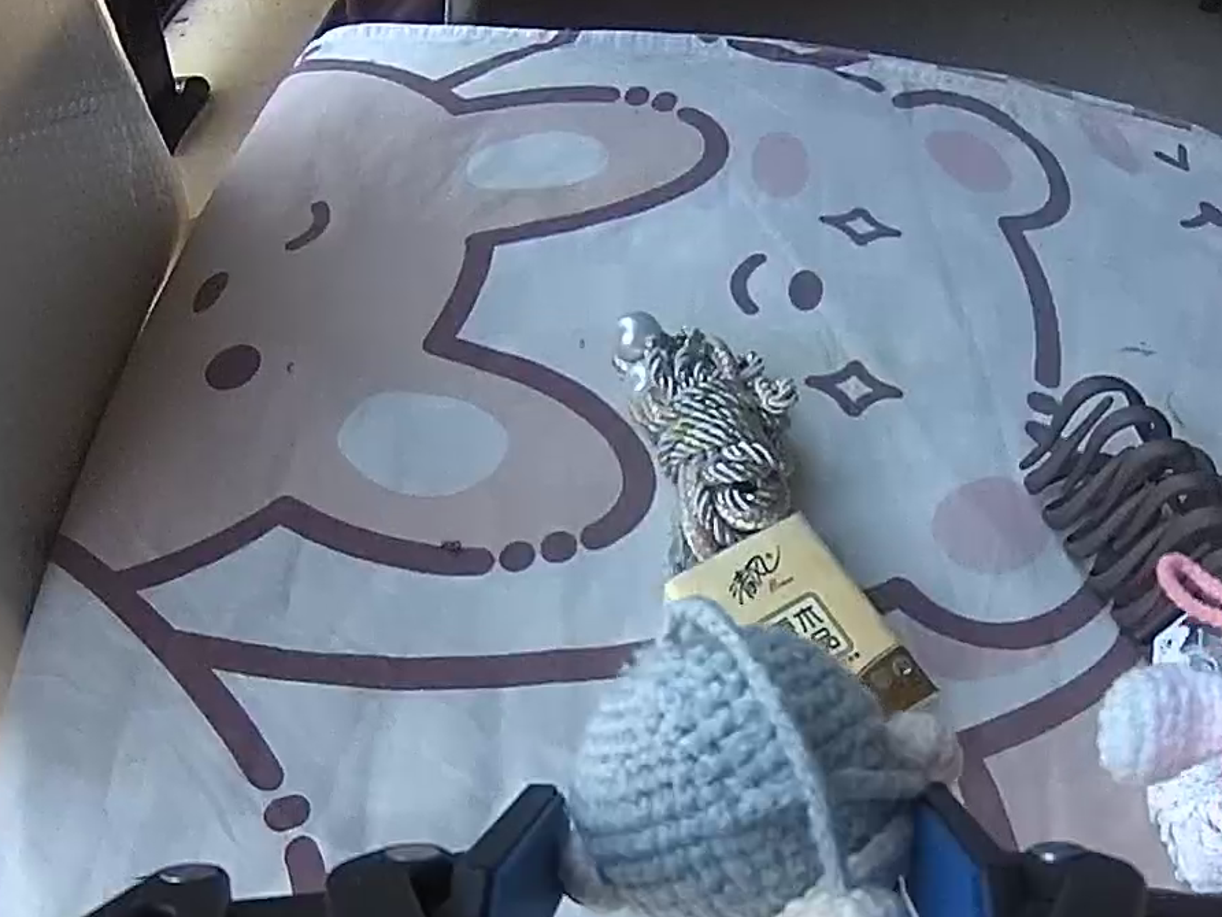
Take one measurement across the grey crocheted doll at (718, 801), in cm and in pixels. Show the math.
Actual size ~ 4.9 cm
Edge pixels: (586, 725), (911, 912)
Size in pixels = sqrt((911 - 586)**2 + (912 - 725)**2) = 375 px
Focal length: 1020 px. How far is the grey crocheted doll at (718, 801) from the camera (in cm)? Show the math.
Depth = focal length * actual size / size in pixels = 1020 * 4.9 / 375 = 13.3 cm
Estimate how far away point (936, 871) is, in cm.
12.1
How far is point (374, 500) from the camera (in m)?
0.35
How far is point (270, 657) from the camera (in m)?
0.32
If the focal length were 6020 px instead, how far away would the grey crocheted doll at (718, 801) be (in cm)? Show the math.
Depth = focal length * actual size / size in pixels = 6020 * 4.9 / 375 = 78.7 cm
